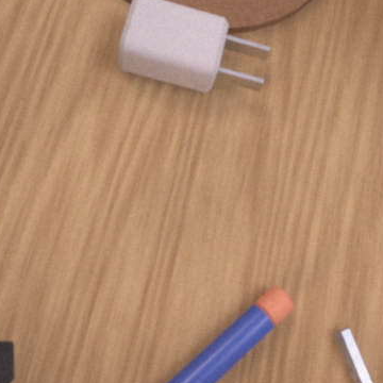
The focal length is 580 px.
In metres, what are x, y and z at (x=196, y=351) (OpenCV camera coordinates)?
(0.002, 0.048, 0.175)

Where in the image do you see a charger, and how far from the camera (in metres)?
(182, 46), 0.184 metres

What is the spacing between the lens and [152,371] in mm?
172

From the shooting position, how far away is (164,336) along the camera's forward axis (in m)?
0.175

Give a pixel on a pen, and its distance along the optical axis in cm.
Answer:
(207,367), 16.5 cm

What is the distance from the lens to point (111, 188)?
0.186 m

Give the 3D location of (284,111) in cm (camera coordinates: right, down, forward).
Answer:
(3.3, -2.8, 20.3)

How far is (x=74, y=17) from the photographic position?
0.202 m

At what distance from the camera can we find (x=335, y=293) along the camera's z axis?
18.6cm

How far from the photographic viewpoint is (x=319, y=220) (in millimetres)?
192

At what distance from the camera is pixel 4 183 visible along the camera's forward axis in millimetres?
182

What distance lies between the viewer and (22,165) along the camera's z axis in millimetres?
185

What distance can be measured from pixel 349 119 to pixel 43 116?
0.347 ft
